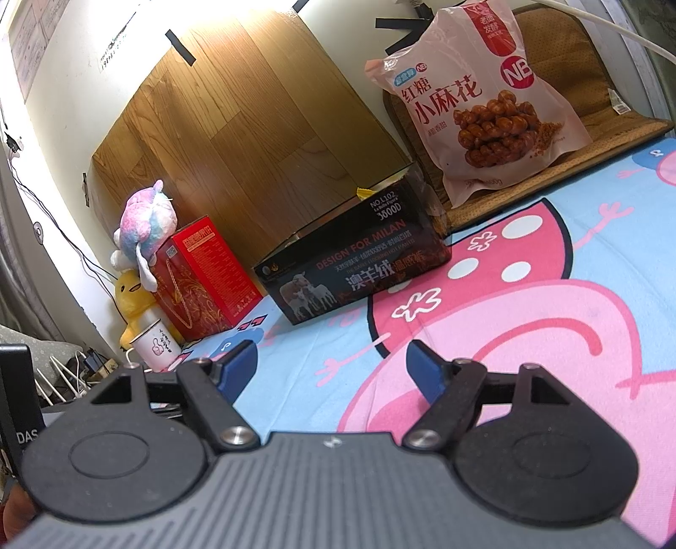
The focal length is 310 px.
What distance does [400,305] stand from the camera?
25.4cm

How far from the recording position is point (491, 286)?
0.196 meters

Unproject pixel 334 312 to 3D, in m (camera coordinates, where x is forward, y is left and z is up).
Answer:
(0.324, -0.006, -0.043)

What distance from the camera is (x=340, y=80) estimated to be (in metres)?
0.394

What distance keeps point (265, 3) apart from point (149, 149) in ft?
1.255

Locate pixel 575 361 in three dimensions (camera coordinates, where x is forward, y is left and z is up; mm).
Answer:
(106, -111, -41)

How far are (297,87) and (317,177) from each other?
0.150 metres

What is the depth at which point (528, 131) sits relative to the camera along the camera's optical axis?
27.7 cm

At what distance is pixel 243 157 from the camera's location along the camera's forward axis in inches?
19.89

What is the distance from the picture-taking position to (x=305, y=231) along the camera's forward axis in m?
0.441

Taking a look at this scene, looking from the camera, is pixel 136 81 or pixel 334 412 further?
pixel 136 81

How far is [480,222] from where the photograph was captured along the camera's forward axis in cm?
29.5

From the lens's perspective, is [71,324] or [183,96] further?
[71,324]

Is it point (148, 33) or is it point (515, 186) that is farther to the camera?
point (148, 33)

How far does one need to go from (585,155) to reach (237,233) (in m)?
0.574

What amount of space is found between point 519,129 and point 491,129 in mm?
34

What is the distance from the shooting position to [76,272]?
0.730 m

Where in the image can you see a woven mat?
(591,139)
